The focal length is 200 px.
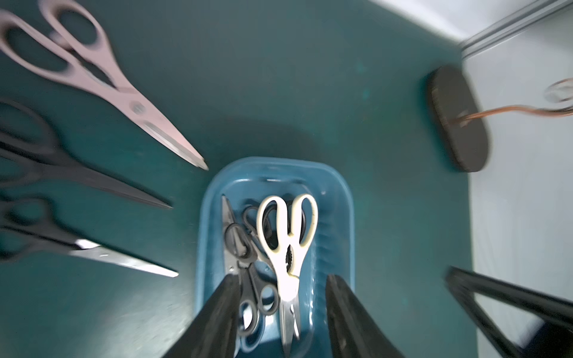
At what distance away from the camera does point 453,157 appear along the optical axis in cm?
39.2

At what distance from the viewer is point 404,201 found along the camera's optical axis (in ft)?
1.131

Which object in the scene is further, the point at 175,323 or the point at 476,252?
the point at 476,252

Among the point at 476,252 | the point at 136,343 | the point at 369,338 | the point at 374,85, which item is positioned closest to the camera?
the point at 369,338

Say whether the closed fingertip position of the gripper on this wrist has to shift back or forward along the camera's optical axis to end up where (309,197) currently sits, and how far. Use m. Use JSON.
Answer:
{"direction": "forward", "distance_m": 0.151}

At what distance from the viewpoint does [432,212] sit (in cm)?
37.0

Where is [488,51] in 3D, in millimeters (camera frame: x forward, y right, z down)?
(453, 465, -262)

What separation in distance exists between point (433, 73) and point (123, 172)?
51.6 cm

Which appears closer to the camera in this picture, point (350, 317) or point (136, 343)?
point (350, 317)

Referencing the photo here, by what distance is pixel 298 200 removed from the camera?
23.9cm

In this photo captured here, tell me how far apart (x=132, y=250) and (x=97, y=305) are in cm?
5.2

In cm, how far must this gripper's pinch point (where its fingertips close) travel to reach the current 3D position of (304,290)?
19.8

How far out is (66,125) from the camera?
18.8 cm

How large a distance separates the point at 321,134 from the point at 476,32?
0.487 meters

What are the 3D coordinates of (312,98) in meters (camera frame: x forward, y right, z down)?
(0.289, 0.041, -0.102)

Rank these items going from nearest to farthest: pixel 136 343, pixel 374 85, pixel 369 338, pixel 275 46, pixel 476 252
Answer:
pixel 369 338 → pixel 136 343 → pixel 275 46 → pixel 374 85 → pixel 476 252

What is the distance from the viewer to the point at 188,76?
0.228m

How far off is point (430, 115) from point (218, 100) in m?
0.392

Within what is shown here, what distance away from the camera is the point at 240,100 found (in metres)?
0.250

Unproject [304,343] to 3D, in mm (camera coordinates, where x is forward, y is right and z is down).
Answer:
(260, 27, 205)

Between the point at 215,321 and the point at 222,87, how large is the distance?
0.232m

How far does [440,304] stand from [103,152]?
543 mm

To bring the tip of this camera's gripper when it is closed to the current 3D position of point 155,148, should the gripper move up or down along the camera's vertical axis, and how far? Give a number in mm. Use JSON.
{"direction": "up", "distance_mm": 76}

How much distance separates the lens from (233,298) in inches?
3.16

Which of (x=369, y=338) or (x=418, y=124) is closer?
(x=369, y=338)

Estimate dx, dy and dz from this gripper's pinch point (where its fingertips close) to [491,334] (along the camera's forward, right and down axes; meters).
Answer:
(0.033, 0.133, 0.046)

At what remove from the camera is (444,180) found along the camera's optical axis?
15.32 inches
